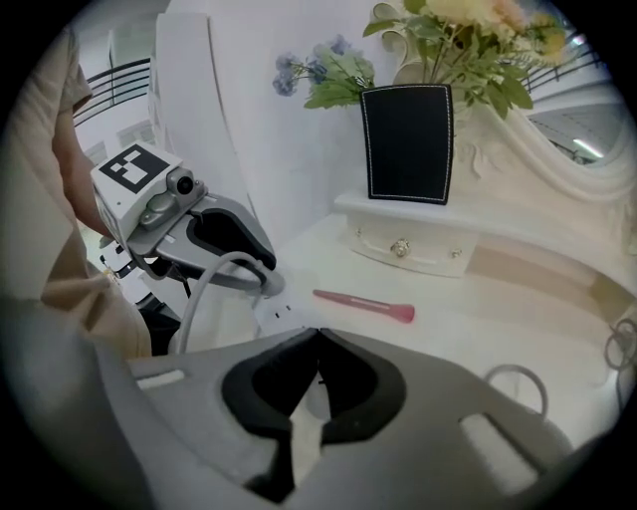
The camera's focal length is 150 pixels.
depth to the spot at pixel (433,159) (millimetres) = 112
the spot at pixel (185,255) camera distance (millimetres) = 106
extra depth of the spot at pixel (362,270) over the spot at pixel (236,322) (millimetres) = 41
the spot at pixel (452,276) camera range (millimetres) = 166
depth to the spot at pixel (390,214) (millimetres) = 158
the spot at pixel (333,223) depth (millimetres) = 373
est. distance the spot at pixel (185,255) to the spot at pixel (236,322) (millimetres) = 115
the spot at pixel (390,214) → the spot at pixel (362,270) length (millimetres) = 93
